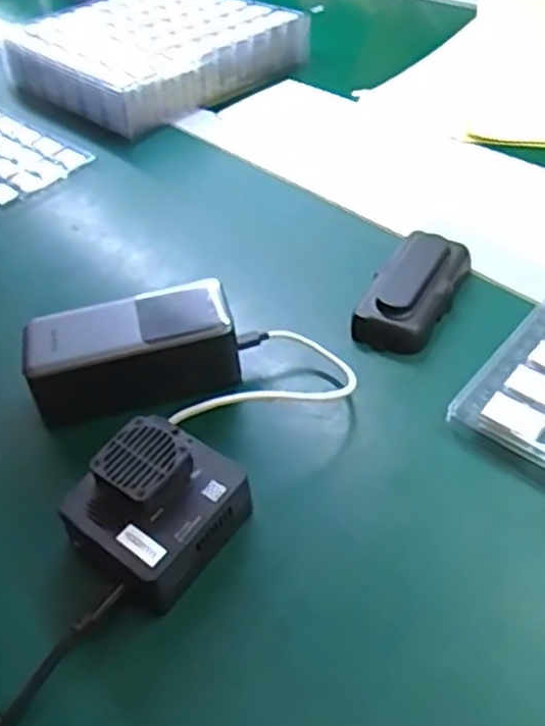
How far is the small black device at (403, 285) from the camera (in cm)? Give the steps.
Edges: (442, 236), (376, 351)
Real size ≈ 8.9 cm
Size in pixels = sqrt((442 - 376)^2 + (351 - 236)^2) = 133 px
Focal length ≈ 720 px
Distance from the camera = focal length * real size / size in pixels = 720 * 8.9 / 133 = 48.2 cm
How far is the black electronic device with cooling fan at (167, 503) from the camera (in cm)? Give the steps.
Edges: (209, 446), (102, 571)
Real size ≈ 8.6 cm
Size in pixels = sqrt((209 - 102)^2 + (571 - 446)^2) = 165 px
Distance from the camera = focal length * real size / size in pixels = 720 * 8.6 / 165 = 37.5 cm
